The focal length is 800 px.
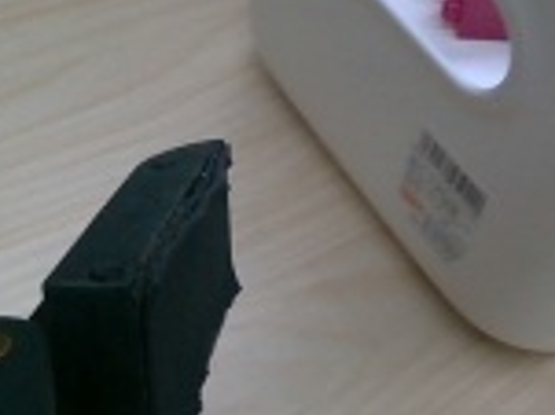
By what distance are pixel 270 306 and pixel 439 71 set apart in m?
0.092

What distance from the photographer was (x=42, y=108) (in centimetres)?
27.3

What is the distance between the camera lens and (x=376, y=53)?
19.9cm

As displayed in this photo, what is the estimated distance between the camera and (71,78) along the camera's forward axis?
0.922 ft

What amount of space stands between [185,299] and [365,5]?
130 mm

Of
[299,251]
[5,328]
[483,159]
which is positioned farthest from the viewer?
[299,251]

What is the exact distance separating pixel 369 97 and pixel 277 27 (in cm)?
5.0

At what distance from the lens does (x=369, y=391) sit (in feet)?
0.732

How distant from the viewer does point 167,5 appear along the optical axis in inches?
12.01

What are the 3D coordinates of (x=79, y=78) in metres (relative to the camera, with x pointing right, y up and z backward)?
(-0.067, 0.045, -0.281)

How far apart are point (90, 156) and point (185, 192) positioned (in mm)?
182

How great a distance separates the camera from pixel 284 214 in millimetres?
255

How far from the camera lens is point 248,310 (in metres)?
0.235

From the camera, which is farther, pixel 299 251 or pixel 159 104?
pixel 159 104

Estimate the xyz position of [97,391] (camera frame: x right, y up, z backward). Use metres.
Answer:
(-0.016, -0.017, -0.076)

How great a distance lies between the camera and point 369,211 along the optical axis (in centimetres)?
25.7

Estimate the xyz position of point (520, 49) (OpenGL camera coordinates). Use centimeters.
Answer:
(4.8, 3.1, -15.1)

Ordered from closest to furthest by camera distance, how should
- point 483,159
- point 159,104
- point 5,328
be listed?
point 5,328
point 483,159
point 159,104

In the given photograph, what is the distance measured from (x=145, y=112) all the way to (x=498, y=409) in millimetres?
148

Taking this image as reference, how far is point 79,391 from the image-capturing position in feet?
0.249

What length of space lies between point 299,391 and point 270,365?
1.1 cm

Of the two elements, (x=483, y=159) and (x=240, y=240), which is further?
(x=240, y=240)
